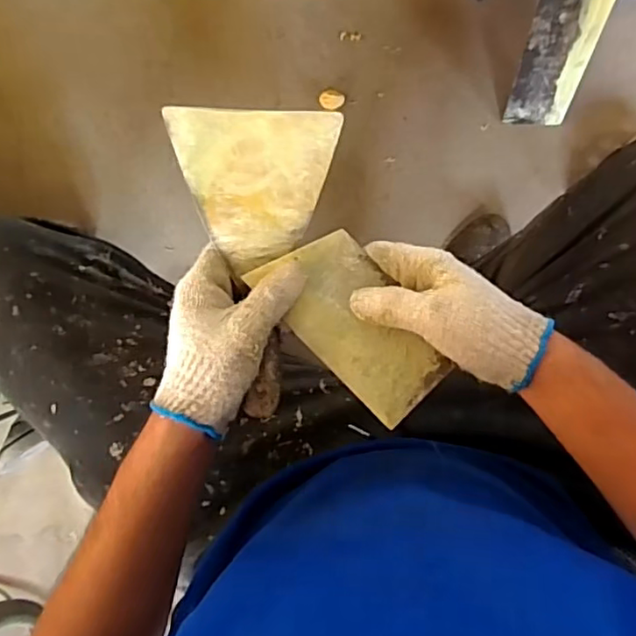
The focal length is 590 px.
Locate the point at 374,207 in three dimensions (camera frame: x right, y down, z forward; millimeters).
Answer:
(87, -169, 891)

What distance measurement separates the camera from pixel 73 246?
19.88 inches

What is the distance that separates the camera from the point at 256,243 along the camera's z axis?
0.401m

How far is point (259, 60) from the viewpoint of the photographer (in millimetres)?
910

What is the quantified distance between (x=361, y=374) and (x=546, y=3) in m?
0.544

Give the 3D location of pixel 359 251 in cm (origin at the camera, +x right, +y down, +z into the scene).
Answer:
(2.9, -4.6, 40.5)

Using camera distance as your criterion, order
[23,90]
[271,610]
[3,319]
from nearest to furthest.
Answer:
[271,610]
[3,319]
[23,90]

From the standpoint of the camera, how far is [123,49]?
911 millimetres

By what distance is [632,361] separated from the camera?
45.8cm

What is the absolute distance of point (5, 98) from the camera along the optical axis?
0.945m

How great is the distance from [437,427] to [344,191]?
1.655 ft

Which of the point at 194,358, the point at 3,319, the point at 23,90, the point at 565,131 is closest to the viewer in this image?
the point at 194,358

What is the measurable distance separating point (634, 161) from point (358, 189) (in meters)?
0.480

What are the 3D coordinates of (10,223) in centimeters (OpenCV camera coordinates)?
(-24.5, -7.5, 48.2)

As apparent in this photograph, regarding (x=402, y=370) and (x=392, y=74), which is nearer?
(x=402, y=370)

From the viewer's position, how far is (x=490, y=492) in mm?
407

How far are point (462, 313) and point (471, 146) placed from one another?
0.580 meters

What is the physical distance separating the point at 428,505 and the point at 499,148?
0.633 metres

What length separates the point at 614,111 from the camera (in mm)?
846

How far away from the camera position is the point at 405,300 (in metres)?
0.375

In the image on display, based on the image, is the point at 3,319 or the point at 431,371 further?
the point at 3,319

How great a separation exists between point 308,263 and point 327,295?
2.5 cm

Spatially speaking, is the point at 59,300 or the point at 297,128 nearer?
the point at 297,128
